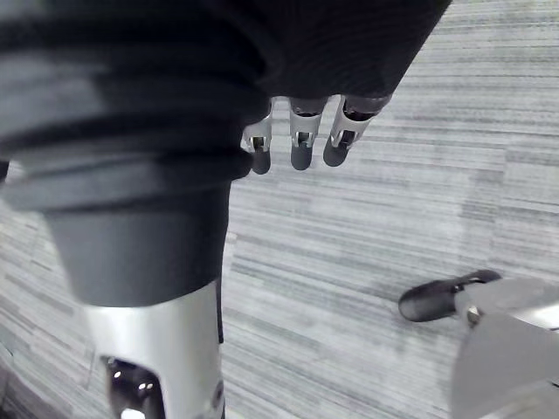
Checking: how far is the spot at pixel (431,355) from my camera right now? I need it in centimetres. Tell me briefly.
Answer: The depth is 51 centimetres.
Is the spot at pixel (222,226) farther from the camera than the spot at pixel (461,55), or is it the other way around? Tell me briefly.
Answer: The spot at pixel (461,55) is further away.
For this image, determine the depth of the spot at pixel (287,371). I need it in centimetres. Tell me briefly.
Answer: I'd estimate 62 centimetres.
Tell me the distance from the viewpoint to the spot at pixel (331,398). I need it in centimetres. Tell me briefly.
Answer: The spot at pixel (331,398) sits about 57 centimetres away.
